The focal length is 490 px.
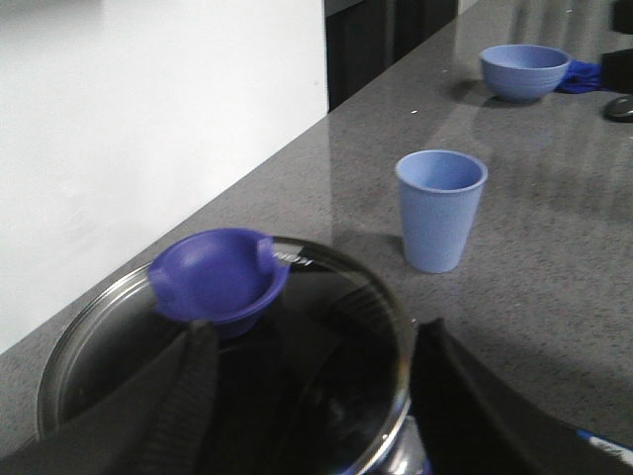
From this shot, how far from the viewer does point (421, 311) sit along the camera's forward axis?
0.45 meters

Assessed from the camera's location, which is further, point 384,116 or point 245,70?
point 384,116

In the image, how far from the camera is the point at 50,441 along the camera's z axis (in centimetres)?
6.5

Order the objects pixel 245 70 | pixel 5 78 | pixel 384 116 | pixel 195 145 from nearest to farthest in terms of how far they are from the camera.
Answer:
1. pixel 5 78
2. pixel 195 145
3. pixel 245 70
4. pixel 384 116

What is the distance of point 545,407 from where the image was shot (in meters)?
0.37

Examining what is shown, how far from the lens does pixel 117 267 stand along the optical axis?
20.35 inches

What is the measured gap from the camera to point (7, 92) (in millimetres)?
374

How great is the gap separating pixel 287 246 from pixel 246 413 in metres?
0.12

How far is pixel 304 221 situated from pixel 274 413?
39.9cm

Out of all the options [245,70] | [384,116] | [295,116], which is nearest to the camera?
[245,70]

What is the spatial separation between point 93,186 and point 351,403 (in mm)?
361

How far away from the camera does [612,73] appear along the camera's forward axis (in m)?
0.31

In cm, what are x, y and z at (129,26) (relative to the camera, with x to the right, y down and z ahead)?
(-17.3, -17.6, 45.3)

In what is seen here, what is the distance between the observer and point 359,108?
2.851 ft

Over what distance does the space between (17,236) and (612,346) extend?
506mm

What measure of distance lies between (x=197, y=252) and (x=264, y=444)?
0.293ft

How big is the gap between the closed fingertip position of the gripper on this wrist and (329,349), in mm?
111

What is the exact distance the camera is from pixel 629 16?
13.56 inches

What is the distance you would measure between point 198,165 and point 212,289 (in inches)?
15.56

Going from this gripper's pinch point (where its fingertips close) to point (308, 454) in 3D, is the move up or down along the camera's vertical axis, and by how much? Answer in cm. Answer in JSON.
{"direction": "down", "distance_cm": 5.5}

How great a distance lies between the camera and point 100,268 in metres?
0.50

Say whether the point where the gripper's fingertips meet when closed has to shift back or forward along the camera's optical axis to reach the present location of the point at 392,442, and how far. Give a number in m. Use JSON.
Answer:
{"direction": "forward", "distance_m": 0.072}

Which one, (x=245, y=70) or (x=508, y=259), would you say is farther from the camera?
(x=245, y=70)

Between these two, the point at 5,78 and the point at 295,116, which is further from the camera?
the point at 295,116

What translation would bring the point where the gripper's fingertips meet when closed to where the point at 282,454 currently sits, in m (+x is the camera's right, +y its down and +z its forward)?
(-0.013, 0.055, 0.066)

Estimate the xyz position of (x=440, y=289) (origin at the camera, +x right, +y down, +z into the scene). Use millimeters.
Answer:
(121, 70, 478)

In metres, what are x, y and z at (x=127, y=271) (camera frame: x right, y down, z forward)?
(-0.199, 0.056, 0.513)
